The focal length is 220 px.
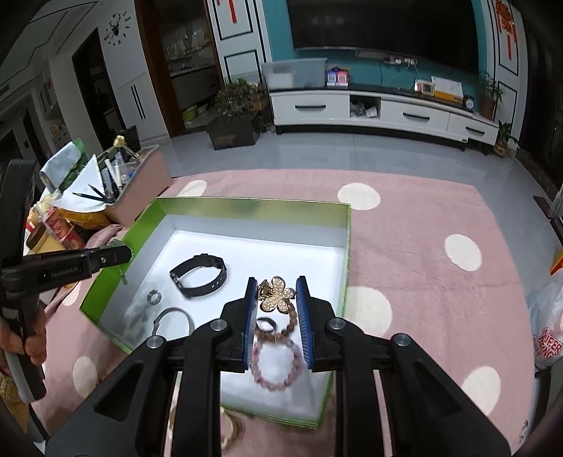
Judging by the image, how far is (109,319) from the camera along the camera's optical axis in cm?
20.3

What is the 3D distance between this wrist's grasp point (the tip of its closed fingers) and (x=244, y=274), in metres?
0.141

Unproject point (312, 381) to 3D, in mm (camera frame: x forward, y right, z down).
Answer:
(161, 31, 141)

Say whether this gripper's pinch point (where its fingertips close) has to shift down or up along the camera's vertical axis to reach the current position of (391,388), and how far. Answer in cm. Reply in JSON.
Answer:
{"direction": "down", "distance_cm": 1.7}

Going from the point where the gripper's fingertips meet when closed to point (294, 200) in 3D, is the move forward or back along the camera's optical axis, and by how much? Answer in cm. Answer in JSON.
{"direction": "forward", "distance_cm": 10.5}

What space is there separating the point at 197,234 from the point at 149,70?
101.66 inches

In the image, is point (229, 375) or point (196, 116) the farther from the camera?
point (196, 116)

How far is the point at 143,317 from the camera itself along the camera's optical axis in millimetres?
228

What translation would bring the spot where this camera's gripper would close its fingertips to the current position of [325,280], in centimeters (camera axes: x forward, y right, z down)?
(11.1, 5.3, 2.4)

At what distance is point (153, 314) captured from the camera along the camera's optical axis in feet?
0.761

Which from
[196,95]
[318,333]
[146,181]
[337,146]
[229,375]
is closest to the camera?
[318,333]

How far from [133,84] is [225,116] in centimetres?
153.1

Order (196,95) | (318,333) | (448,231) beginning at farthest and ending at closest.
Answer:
(196,95)
(448,231)
(318,333)

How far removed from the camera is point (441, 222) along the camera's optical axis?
270 millimetres

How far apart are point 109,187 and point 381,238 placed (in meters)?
0.525

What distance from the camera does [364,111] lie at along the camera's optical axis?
4.633 ft

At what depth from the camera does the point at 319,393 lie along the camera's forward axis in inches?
5.95

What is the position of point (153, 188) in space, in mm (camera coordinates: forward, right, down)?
(419, -278, -88)

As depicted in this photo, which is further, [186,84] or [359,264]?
[186,84]

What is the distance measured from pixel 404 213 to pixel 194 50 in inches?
168.88

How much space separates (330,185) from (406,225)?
14.9 centimetres

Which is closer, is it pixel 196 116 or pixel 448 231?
pixel 448 231

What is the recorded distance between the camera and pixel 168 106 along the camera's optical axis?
205.4cm

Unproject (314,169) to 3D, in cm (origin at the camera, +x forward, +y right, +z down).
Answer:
(40.2, 6.8, -11.3)

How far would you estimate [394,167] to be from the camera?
1.173 m

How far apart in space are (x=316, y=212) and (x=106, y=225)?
1.483ft

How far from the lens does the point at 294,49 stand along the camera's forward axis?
4.312 ft
